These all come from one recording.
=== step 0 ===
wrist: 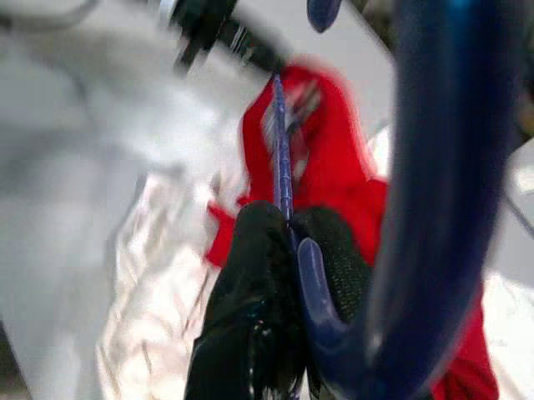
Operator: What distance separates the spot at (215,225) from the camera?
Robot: About 30.2 cm from the camera.
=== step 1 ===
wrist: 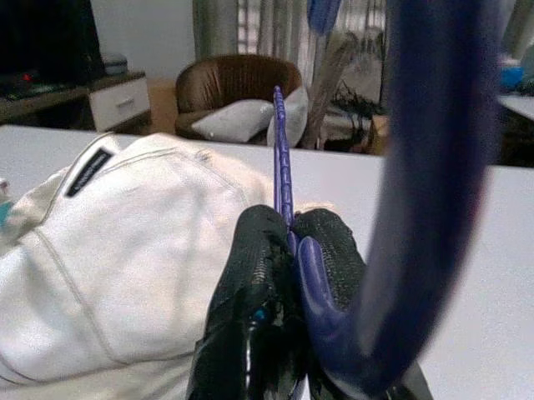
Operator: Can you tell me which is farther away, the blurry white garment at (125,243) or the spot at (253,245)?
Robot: That would be the blurry white garment at (125,243).
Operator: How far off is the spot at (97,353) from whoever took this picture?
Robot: Somewhere near 17.6 cm.
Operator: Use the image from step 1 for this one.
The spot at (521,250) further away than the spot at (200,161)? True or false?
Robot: True
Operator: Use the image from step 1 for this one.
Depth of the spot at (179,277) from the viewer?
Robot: Approximately 21.1 cm.
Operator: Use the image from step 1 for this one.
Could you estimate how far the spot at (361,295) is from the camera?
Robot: About 6.4 cm.
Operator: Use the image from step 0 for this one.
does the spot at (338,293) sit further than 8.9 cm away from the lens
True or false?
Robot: False
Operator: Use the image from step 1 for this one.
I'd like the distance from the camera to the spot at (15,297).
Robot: Roughly 16.8 cm from the viewpoint.
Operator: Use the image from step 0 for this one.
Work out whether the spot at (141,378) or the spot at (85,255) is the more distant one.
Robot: The spot at (85,255), by depth.
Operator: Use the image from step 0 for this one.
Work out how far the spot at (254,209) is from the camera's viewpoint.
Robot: It's 8.7 cm away.
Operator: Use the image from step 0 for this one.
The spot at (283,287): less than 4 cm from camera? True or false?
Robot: False
